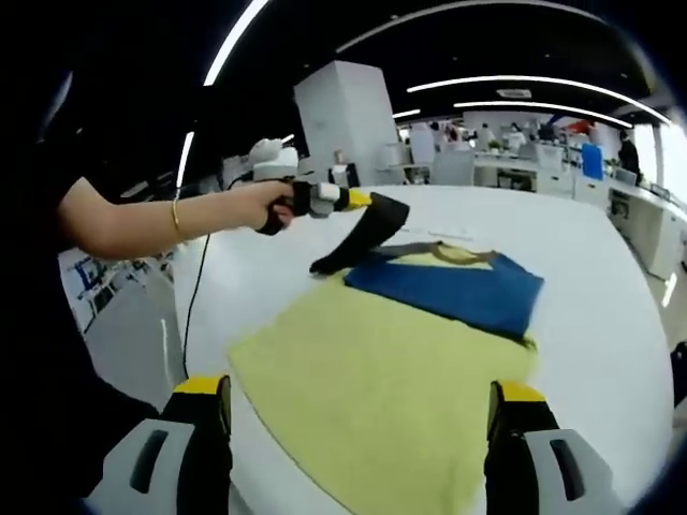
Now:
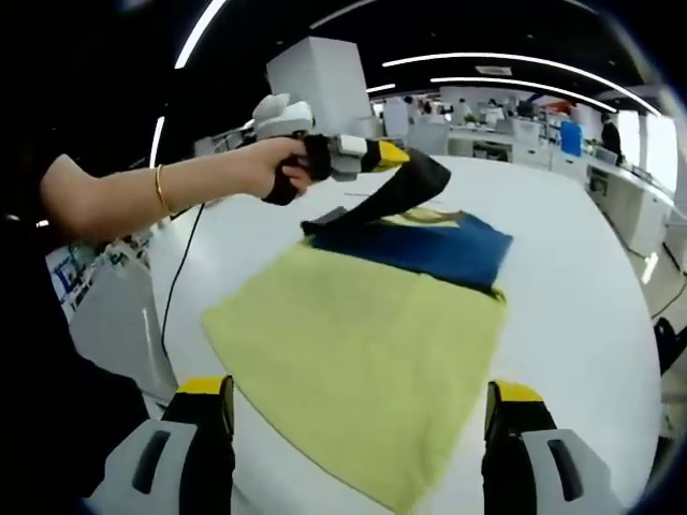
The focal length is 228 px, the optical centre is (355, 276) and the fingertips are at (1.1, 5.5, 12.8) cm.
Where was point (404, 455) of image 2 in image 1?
[427, 497]
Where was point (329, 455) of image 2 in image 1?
[347, 493]
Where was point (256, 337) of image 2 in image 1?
[283, 373]
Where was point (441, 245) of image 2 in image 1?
[472, 288]
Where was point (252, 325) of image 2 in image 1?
[280, 361]
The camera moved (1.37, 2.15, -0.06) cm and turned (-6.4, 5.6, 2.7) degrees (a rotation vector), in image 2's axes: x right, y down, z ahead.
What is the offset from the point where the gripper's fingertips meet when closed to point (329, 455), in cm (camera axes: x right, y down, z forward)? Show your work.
In image 1: (347, 493)
Lens distortion: too large to triangulate
Depth: about 13.5 cm
Right of the camera: about -2.0 cm
Down from the camera: about 13.8 cm
Offset = (right, down, depth) - fingertips = (-2.0, 13.8, 13.5) - (1.1, 5.5, 12.8) = (-3.1, 8.3, 0.7) cm
Would closing now pinch that exact spot? no
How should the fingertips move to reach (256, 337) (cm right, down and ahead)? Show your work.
In image 1: (283, 373)
Lens distortion: too large to triangulate
Depth: about 25.1 cm
Right of the camera: about -12.0 cm
Down from the camera: about 7.4 cm
Offset = (right, down, depth) - fingertips = (-12.0, 7.4, 25.1) - (1.1, 5.5, 12.8) = (-13.1, 1.9, 12.3) cm
Would closing now pinch that exact spot? no
